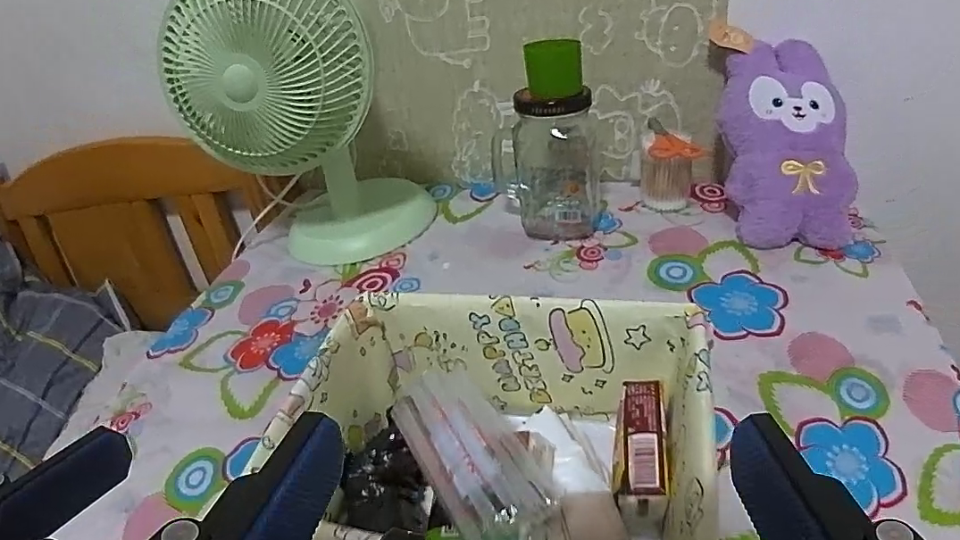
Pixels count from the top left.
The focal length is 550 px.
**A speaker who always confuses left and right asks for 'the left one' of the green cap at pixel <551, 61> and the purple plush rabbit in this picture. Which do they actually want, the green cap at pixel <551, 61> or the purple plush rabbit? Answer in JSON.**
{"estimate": "the purple plush rabbit"}

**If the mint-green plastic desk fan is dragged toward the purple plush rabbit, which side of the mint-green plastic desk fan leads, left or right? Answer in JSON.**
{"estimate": "right"}

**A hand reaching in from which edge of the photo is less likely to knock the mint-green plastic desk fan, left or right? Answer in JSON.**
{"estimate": "right"}

